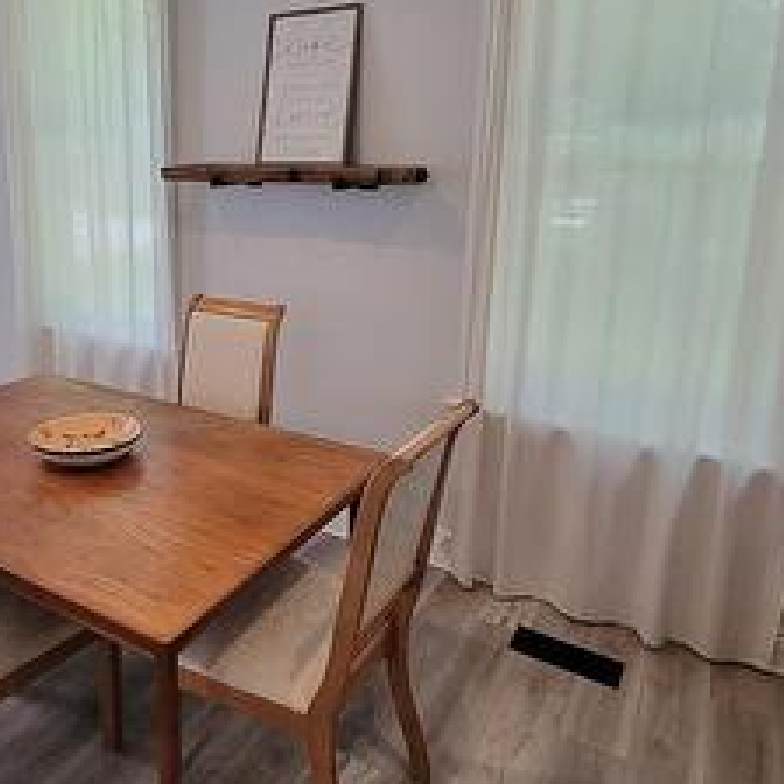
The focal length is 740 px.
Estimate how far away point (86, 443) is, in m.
1.79
